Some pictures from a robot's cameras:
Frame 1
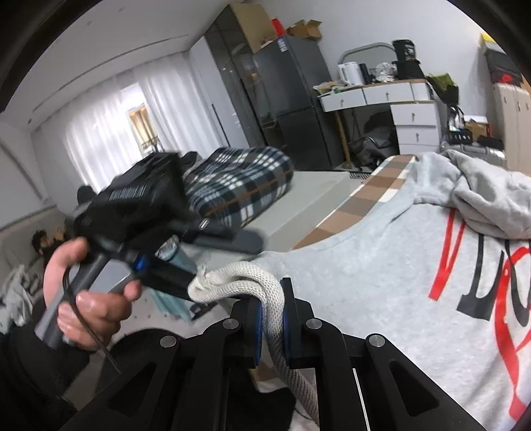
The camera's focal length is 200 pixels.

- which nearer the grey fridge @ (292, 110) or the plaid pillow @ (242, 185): the plaid pillow
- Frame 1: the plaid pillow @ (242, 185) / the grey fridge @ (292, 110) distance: 1688 millimeters
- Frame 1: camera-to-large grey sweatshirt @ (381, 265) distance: 221 millimeters
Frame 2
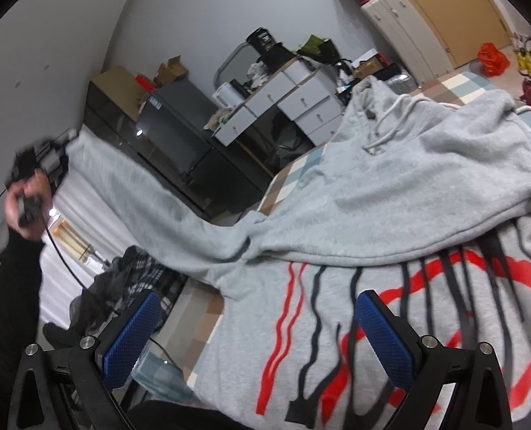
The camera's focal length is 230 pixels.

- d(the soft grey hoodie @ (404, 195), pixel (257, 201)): 1879 millimeters
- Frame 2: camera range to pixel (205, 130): 1837 millimeters
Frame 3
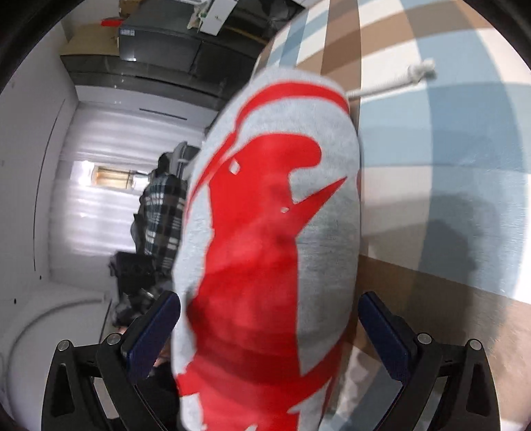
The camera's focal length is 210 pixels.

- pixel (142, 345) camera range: 68 millimeters
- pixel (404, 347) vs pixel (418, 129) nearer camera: pixel (404, 347)
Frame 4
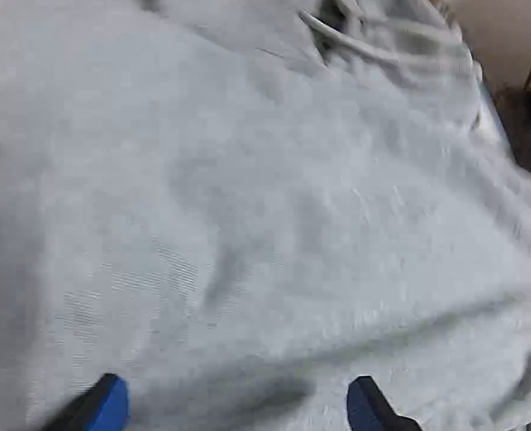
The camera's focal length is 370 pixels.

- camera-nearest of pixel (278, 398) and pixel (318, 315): pixel (278, 398)
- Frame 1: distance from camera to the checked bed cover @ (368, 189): 404 millimeters
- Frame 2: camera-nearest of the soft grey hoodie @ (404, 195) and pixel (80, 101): the soft grey hoodie @ (404, 195)
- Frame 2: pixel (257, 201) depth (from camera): 2115 millimeters
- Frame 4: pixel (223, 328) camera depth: 125 millimeters
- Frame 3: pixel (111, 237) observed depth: 2425 millimeters
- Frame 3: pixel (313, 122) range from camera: 127 millimeters
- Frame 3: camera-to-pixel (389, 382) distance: 78 millimeters
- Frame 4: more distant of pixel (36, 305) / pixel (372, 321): pixel (372, 321)
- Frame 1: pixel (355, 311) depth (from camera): 189 millimeters
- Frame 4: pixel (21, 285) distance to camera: 92 millimeters
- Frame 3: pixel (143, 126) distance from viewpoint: 2550 millimeters
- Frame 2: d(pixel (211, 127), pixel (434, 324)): 1949 millimeters
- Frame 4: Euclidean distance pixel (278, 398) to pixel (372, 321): 59 millimeters
